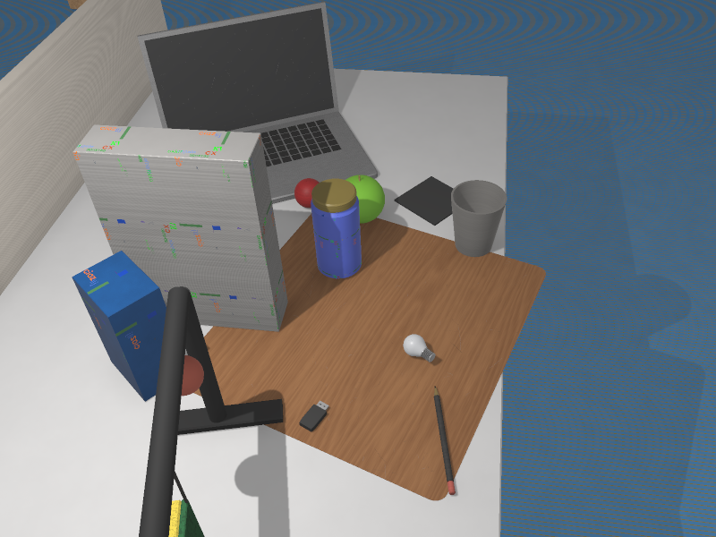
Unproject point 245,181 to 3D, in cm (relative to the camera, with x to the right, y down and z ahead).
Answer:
(-12.8, -10.0, 77.3)

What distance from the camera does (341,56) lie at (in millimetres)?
2898

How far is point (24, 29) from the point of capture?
3.211 meters

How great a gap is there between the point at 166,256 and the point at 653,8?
3008 mm

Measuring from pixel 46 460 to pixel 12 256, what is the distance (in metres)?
0.379

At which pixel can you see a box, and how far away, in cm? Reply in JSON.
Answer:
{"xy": [191, 217], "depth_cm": 82.4}

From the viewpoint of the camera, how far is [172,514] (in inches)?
24.36

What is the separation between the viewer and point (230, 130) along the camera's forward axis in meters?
1.298

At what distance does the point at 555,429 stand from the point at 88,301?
1125mm

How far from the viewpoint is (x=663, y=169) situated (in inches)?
88.35

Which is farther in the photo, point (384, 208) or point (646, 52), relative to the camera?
point (646, 52)

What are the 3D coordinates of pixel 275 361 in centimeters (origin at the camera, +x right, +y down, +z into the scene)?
(-11.2, 12.6, 91.8)

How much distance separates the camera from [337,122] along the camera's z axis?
132.2 cm

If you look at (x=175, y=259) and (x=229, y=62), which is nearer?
(x=175, y=259)

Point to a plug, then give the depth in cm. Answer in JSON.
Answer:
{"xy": [314, 416], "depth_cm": 84.3}

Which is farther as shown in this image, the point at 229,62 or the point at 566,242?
the point at 566,242

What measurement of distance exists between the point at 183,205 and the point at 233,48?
1.720ft

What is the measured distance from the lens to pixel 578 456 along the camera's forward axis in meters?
1.503

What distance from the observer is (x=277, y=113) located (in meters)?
1.312
